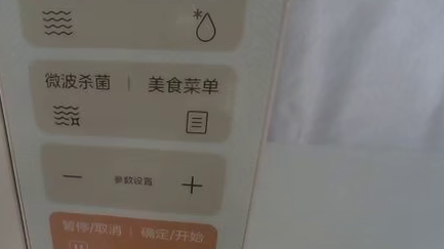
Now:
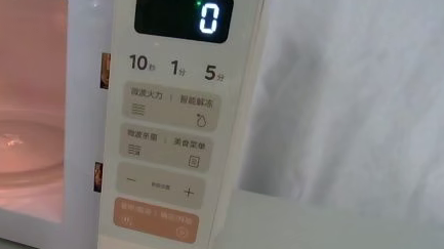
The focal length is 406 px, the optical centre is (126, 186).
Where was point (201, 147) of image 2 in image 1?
[210, 88]
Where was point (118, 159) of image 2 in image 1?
[38, 138]
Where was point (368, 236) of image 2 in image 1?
[406, 177]
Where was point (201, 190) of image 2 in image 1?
[217, 177]
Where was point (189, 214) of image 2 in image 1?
[196, 225]
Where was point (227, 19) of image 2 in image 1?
out of view
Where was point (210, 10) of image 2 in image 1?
out of view
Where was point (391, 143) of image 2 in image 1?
[408, 52]
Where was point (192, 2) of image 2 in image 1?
out of view
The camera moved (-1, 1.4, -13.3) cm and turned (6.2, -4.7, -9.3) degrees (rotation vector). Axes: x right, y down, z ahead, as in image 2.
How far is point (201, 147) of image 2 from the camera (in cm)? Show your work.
Match in image 1: (210, 88)
Lens distortion: small
Corrected for the turn = (210, 88) rotated by (-6.2, 4.7, 9.3) degrees = (255, 149)
Shift in x = 255 − 201 = 54 px
Pixels from centre = 255 − 126 = 129 px
Depth = (focal length × move right − pixels from centre × move ahead) / shift = (406 × (-1) − 129 × (-13.3)) / 54 = (-406 − (-1715.7)) / 54 = 1309.7 / 54 = 24.3 cm
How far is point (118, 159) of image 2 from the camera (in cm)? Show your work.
Match in image 1: (38, 138)
Lens distortion: small
Corrected for the turn = (38, 138) rotated by (-6.2, 4.7, 9.3) degrees = (78, 172)
Shift in x = 78 − 118 = -40 px
Pixels from centre = 78 − 126 = -48 px
Depth = (focal length × move right − pixels from centre × move ahead) / shift = (406 × (-1) − (-48) × (-13.3)) / (-40) = (-406 − 638.4) / (-40) = -1044.4 / (-40) = 26.1 cm
